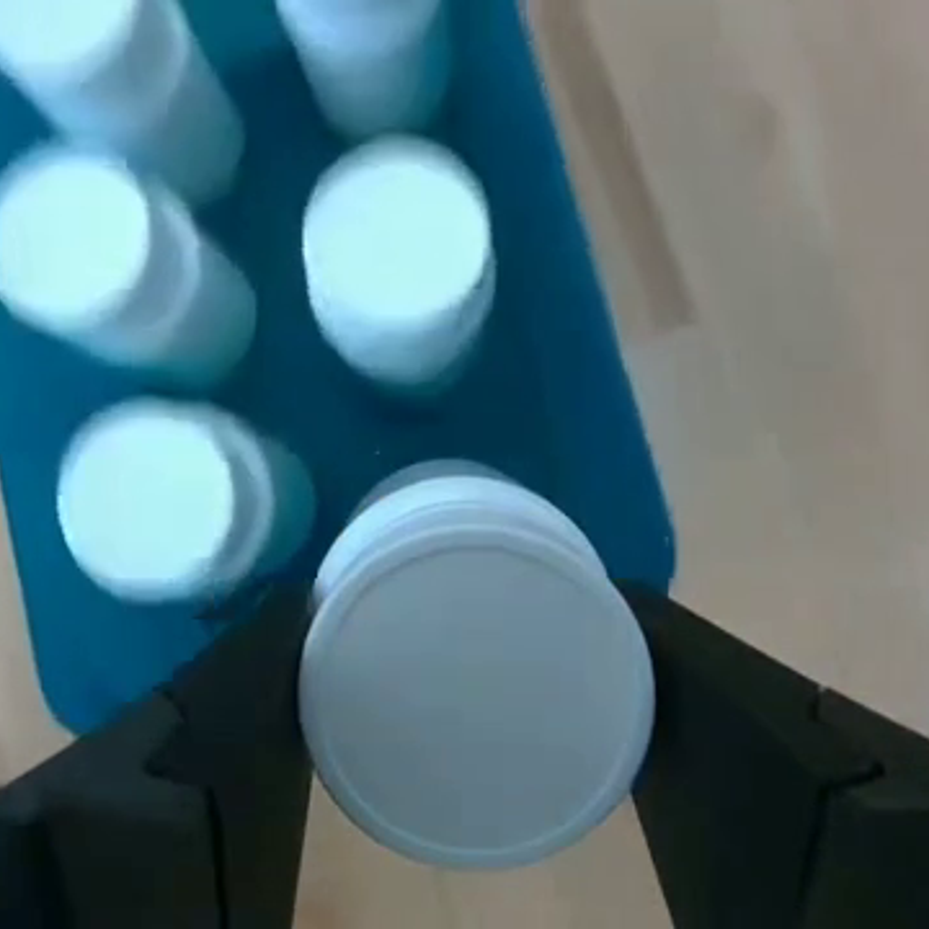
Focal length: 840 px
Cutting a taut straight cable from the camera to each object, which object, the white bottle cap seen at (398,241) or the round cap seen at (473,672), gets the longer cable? the white bottle cap
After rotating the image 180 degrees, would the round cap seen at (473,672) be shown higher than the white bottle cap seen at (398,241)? yes
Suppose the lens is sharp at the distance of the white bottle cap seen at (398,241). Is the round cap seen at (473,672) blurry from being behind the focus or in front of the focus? in front of the focus
